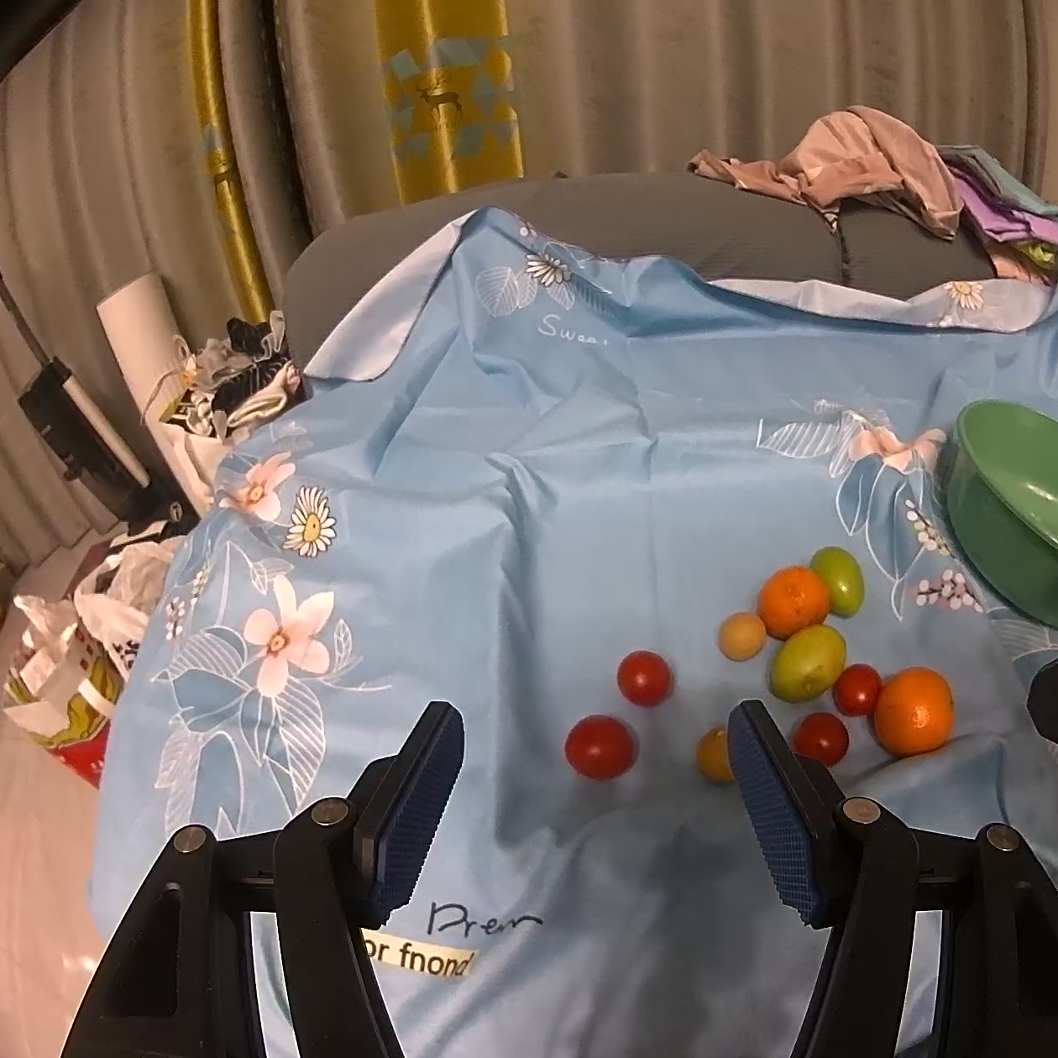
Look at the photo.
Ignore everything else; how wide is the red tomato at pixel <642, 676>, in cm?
2.8
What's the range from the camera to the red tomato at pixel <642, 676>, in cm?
25.5
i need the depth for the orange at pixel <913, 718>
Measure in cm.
20.6
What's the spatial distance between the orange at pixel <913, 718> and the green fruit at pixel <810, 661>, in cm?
6.1
